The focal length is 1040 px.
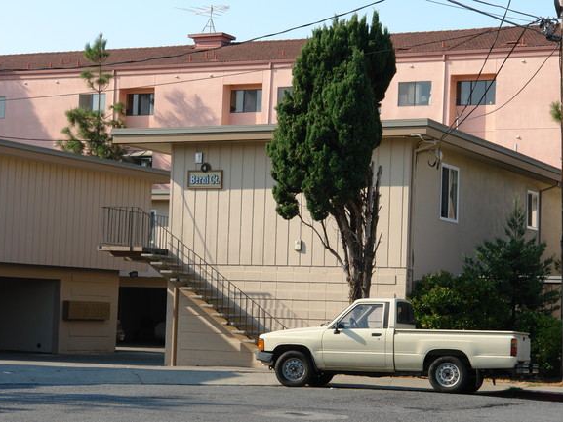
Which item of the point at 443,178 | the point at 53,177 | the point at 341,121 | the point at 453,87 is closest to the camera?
the point at 341,121

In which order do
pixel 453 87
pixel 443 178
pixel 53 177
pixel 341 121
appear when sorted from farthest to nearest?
pixel 453 87 → pixel 53 177 → pixel 443 178 → pixel 341 121

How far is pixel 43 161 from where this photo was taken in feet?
93.6

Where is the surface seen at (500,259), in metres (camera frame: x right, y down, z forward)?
(4.84, 1.08, 22.91)

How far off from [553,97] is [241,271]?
2535cm

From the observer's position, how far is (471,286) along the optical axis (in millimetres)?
21965

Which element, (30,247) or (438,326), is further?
(30,247)

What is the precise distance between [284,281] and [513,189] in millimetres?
7865

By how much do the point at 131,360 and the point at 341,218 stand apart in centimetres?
892

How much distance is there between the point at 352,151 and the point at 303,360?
446 centimetres

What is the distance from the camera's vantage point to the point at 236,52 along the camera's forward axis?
175ft

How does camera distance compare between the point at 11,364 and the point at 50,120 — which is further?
the point at 50,120

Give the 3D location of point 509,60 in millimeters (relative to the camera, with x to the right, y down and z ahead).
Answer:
(10096, -6645, 45787)

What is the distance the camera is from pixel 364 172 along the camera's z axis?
20674 mm

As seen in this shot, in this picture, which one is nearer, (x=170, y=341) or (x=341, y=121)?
(x=341, y=121)

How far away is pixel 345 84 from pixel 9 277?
14.0m

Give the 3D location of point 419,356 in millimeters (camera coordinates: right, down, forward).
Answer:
(2360, 2494, 17776)

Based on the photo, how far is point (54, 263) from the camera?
95.3ft

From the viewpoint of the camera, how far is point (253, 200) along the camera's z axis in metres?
24.3

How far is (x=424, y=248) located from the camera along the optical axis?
23.4 m

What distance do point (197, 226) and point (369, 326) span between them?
7.68 meters

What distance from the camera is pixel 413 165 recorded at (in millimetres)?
22834

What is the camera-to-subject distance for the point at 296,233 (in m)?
23.8
